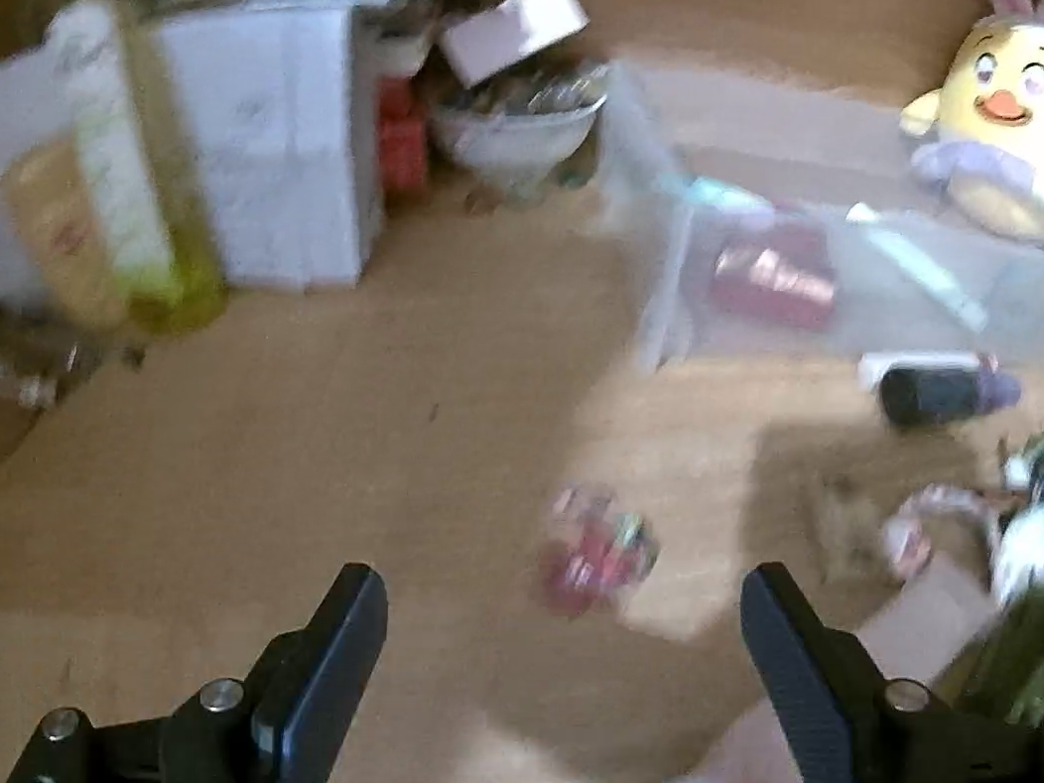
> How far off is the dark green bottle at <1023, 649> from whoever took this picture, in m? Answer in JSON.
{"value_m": 0.131}
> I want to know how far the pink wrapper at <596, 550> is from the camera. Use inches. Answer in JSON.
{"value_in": 7.5}
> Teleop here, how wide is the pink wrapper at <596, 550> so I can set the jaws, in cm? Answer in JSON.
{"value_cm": 3.5}
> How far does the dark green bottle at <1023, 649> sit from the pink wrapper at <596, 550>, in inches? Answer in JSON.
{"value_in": 5.5}
